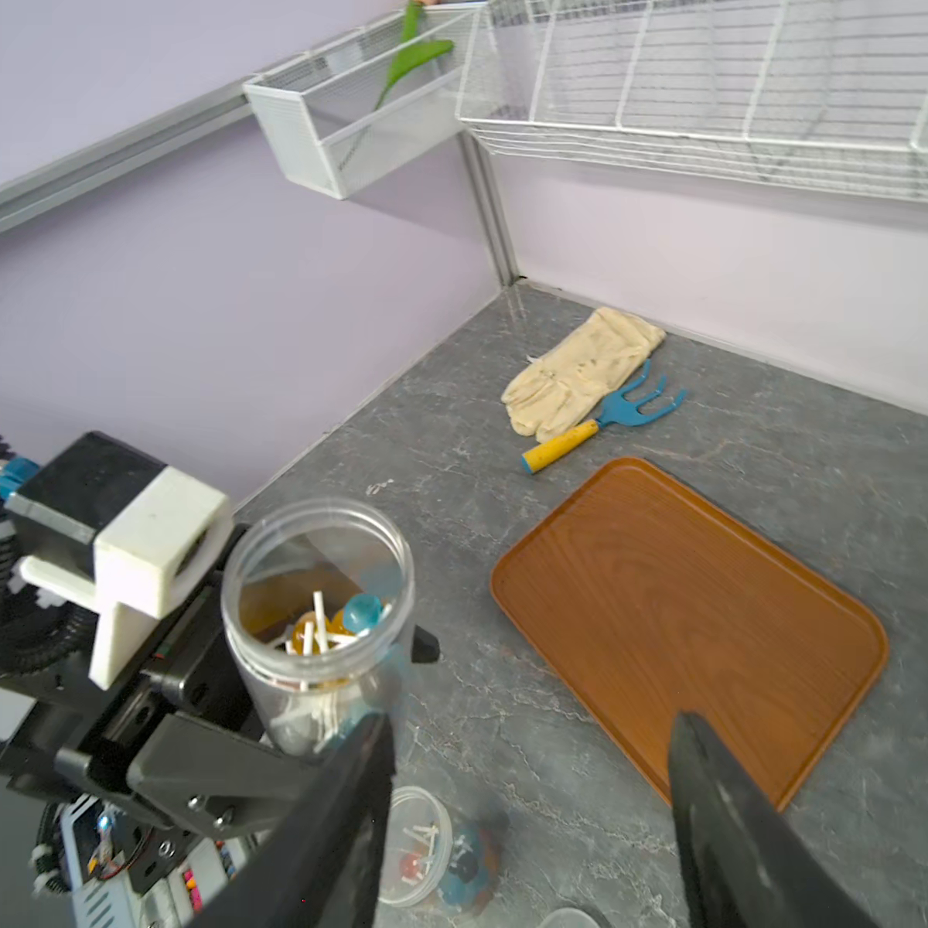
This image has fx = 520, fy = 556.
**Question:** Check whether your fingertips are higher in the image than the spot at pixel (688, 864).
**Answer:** Yes

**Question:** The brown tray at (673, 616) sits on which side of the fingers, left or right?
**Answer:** Right

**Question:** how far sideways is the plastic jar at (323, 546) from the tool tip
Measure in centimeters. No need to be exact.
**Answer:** 7 cm left

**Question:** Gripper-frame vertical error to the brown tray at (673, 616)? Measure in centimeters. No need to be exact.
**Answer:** 25 cm down

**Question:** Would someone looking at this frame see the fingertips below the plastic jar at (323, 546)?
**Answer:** Yes

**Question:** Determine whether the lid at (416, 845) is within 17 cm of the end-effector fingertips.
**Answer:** No

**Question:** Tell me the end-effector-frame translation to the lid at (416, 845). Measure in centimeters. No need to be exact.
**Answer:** 7 cm left, 25 cm down and 12 cm forward

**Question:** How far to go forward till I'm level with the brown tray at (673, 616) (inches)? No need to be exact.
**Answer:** 12 in

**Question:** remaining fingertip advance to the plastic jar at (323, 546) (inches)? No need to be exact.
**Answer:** 3 in

